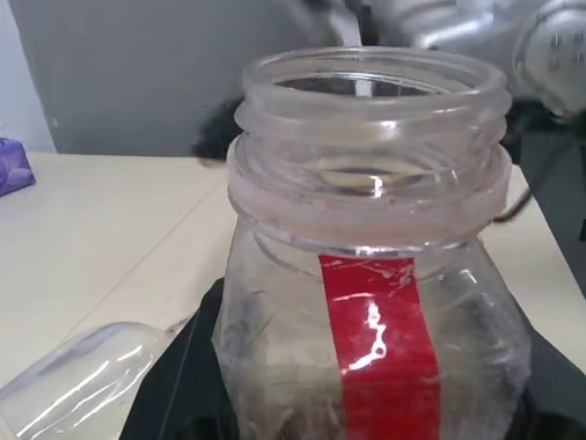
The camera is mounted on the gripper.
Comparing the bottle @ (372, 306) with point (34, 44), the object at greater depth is point (34, 44).
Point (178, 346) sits 6.9cm from the camera.
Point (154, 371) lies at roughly 6.7cm from the camera.
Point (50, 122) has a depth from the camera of 94.0cm.
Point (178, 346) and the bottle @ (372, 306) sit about 3.0cm from each other.
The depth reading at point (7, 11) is 84.4cm.
